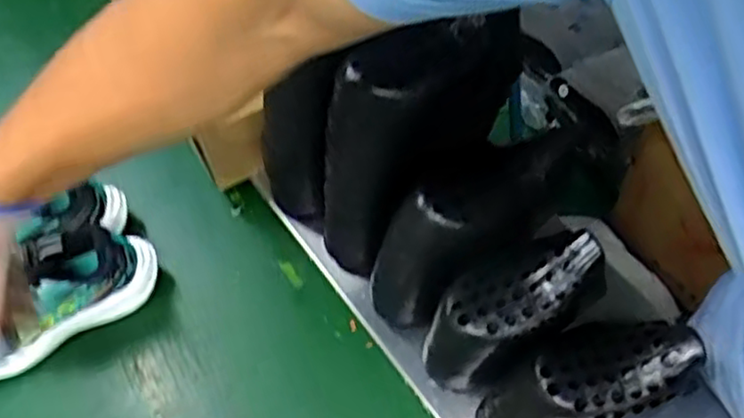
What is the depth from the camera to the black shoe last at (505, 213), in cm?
56.9
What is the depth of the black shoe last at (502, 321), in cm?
56.6
